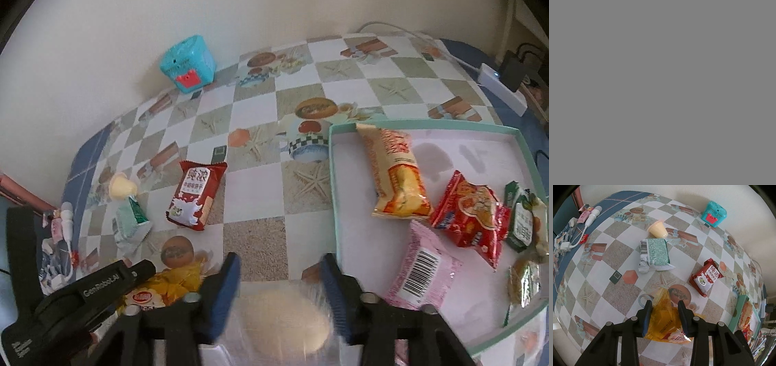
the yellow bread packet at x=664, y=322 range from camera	9 centimetres
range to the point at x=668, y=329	9 centimetres
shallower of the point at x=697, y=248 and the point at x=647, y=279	the point at x=647, y=279
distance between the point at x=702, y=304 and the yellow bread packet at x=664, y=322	11 centimetres
